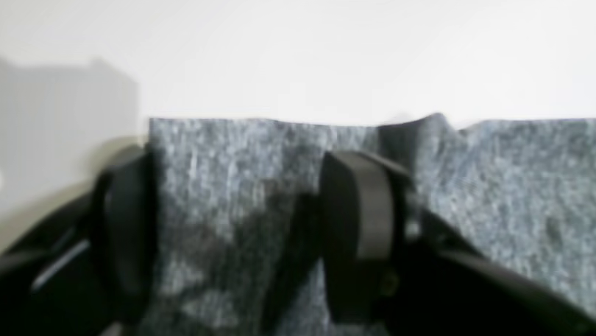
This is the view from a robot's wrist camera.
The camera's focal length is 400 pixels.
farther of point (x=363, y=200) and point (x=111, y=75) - point (x=111, y=75)
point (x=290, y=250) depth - 111 mm
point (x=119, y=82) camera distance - 129 mm
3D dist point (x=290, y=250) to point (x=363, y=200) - 36 mm
